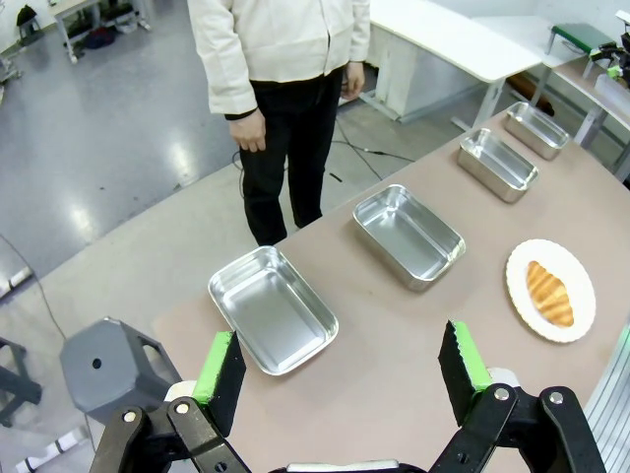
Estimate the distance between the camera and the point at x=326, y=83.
95 centimetres
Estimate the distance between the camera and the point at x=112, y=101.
244 centimetres
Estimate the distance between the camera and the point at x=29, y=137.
221 centimetres
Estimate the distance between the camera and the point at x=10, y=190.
188 centimetres
